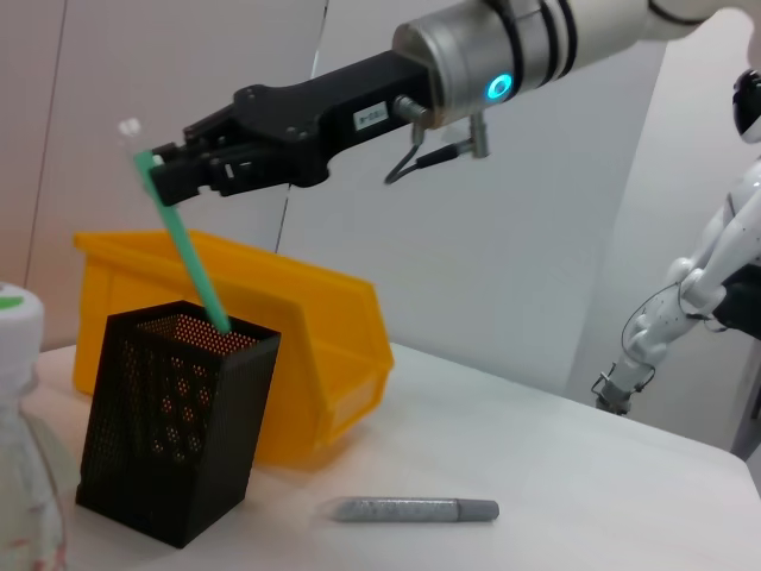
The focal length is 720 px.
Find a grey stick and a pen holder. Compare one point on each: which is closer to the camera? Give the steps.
Grey stick: pixel (410, 510), depth ≈ 46.7 cm
Pen holder: pixel (180, 416), depth ≈ 37.9 cm
Comparison: 37.9 < 46.7
Closer to the camera: pen holder
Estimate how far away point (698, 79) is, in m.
2.289
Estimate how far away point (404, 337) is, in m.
0.917
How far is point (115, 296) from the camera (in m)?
0.519
